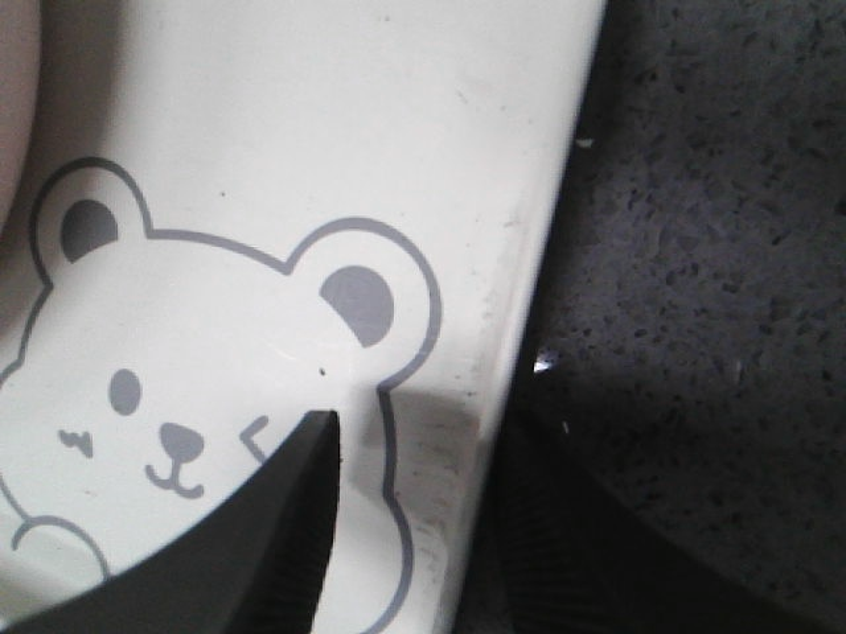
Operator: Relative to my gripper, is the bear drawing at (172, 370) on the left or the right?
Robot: Looks like left.
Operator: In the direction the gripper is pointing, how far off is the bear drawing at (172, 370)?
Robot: Close to 30 millimetres.
